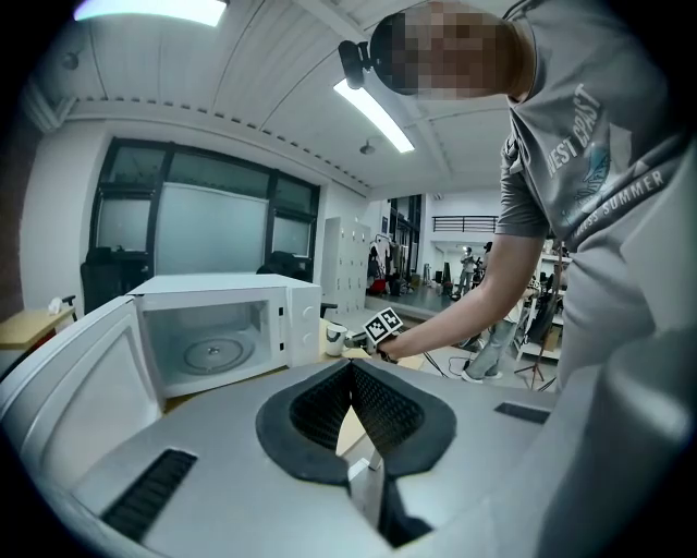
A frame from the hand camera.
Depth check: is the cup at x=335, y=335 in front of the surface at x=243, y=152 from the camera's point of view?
yes
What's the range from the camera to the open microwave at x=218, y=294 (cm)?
About 29.1 cm.
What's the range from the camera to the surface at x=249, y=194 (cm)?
Roughly 235.5 cm.
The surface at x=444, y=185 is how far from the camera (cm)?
268.5 cm or so.
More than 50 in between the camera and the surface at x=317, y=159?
yes
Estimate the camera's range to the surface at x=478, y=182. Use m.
The depth is 2.260 m.
